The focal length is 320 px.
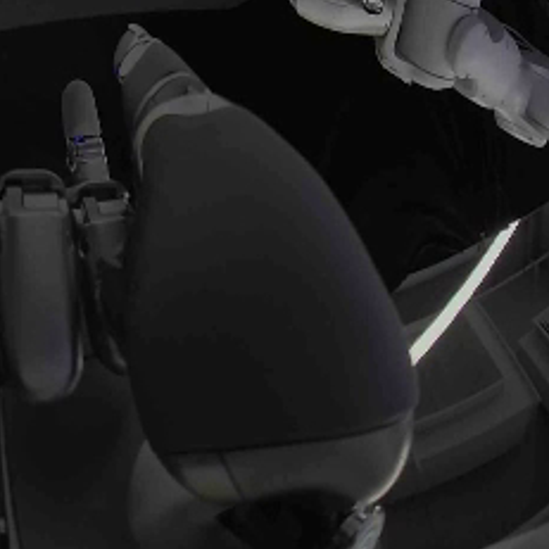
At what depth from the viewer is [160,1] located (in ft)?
1.33

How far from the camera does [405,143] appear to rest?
112.4 cm

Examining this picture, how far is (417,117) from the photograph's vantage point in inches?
43.61

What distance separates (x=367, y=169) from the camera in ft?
3.64

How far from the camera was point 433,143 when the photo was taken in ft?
3.83

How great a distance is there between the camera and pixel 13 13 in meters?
0.18

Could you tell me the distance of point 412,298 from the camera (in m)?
2.58

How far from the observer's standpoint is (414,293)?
2.57m
